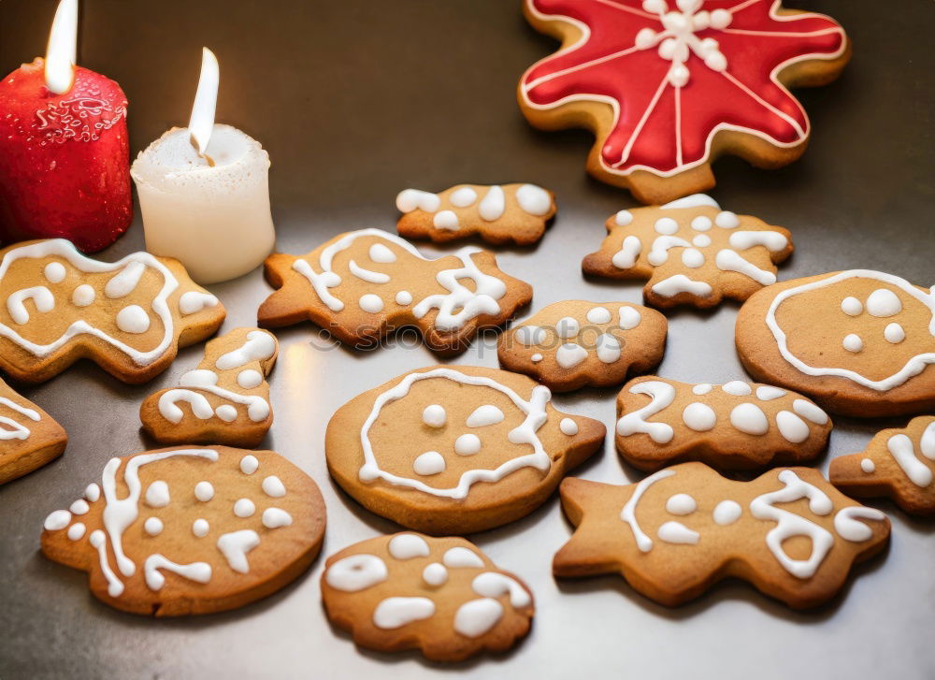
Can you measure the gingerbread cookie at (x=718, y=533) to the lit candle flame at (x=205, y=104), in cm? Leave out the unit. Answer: 20.1
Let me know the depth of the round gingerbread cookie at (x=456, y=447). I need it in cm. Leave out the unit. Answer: 48.4
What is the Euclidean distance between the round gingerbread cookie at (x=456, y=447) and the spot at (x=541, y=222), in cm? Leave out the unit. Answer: 10.3
